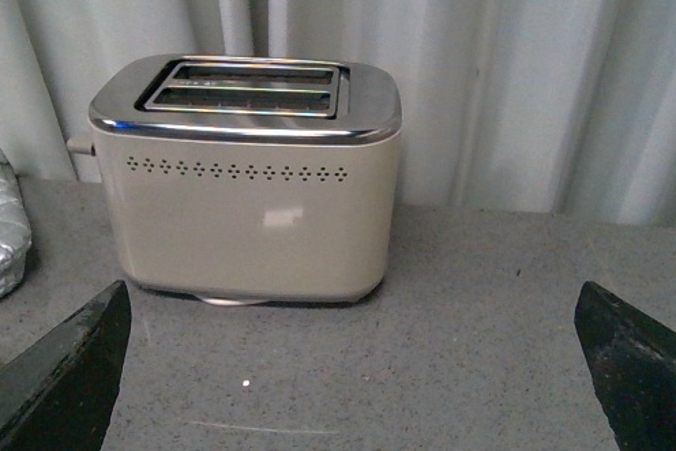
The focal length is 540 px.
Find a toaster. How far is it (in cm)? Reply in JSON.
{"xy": [250, 168], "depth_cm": 40.9}
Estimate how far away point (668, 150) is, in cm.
56.1
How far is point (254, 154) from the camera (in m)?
0.40
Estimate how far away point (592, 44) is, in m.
0.51
